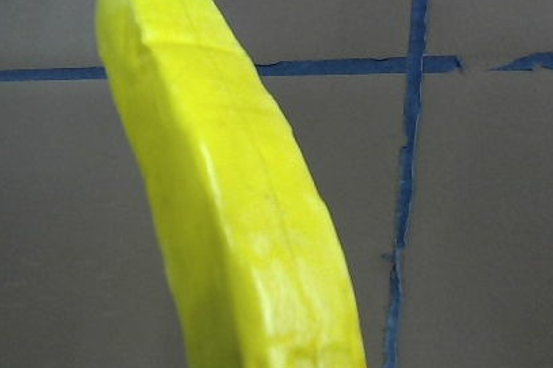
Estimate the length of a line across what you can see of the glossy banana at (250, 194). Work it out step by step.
Actual size ≈ 3.6 cm
Endpoints: (153, 219), (309, 179)
Size in the image = √((309 - 153)² + (219 - 179)²) = 161 px
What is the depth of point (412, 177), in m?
0.35
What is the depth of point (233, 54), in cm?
15.5
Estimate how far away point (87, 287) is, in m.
0.43
